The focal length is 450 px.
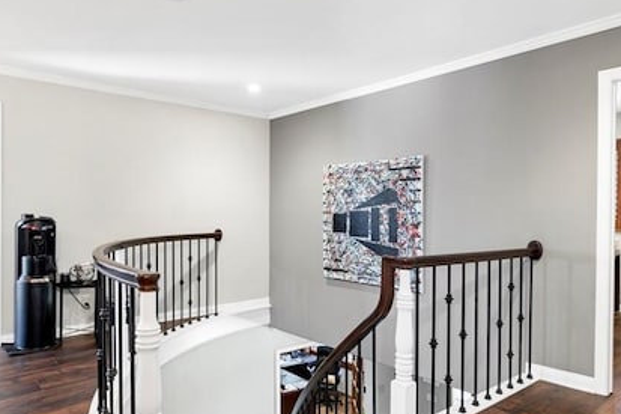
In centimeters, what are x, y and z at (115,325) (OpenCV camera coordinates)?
(-97, 59, 213)

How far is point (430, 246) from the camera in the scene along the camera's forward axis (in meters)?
4.33

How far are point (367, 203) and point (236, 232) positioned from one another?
1.83 meters

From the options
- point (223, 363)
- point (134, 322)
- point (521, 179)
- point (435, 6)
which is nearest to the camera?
point (134, 322)

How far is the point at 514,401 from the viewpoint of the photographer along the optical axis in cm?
304

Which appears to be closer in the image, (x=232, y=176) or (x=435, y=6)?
(x=435, y=6)

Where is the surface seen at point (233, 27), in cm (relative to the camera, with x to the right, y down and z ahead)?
(-56, -129, 328)

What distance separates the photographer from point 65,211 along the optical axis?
4.37 metres

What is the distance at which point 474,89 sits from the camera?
13.2 ft

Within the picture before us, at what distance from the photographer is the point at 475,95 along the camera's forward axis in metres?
4.02

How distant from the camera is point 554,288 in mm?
3505

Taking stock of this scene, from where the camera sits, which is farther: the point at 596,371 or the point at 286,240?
the point at 286,240

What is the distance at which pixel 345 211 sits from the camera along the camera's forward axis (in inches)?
200

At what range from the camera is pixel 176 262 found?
523 centimetres

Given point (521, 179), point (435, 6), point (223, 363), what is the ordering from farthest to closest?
point (223, 363), point (521, 179), point (435, 6)

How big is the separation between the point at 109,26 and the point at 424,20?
2240 millimetres

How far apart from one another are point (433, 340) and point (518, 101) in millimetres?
2174

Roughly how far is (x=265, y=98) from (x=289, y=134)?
68 centimetres

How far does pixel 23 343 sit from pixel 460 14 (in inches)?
174

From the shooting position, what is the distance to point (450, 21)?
3274mm

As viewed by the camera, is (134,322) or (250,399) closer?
(134,322)

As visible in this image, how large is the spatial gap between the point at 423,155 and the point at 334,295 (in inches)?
75.3

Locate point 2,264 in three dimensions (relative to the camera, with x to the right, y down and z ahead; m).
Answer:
(-2.87, 0.53, 3.98)
